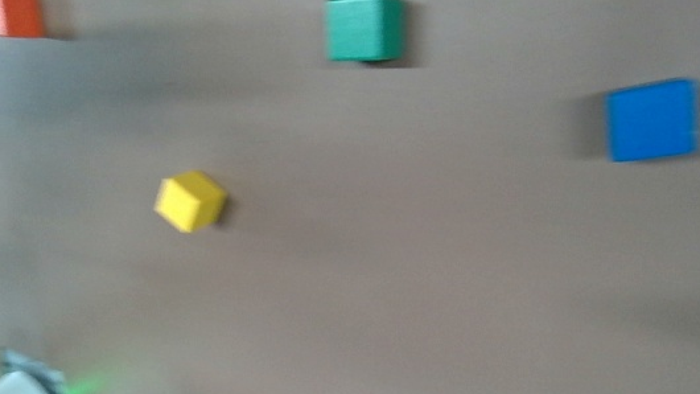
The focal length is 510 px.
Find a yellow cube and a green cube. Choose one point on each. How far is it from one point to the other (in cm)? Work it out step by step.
Yellow cube: at (189, 200), depth ≈ 58.3 cm
Green cube: at (366, 28), depth ≈ 41.7 cm
Difference across the image ≈ 22.6 cm
Depth difference = 58.3 − 41.7 = 16.6 cm
Distance = √(difference across the image² + depth difference²) = √(22.6² + 16.6²) = 28.0 cm
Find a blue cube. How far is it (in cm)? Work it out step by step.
Pixel: (650, 117)
Edges: (649, 85), (657, 157)
Size in the image = √((657 − 649)² + (157 − 85)²) = 72 px
Actual size ≈ 5.0 cm
Depth = focal length × actual size / size in the image = 510 × 5.0 / 72 = 35.4 cm
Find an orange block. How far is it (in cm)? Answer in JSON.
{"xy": [1, 13], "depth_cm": 61.7}
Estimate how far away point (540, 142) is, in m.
0.437
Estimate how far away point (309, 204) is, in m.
0.570
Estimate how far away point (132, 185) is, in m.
0.691
